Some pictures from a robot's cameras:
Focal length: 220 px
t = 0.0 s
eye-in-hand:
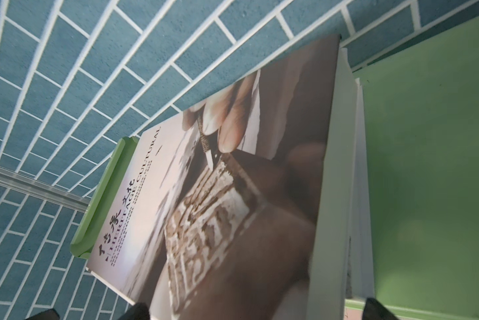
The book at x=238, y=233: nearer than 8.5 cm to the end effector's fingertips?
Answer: yes
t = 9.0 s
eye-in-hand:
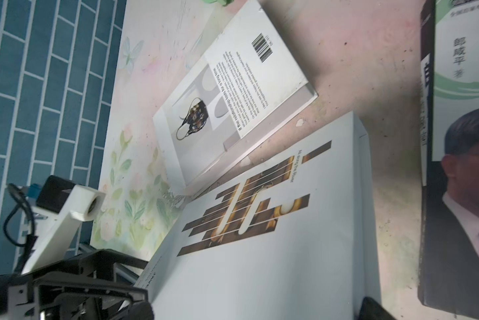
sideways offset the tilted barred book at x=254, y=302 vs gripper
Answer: right: 0.3 cm
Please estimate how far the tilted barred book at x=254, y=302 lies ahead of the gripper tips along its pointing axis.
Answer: roughly 2.3 cm
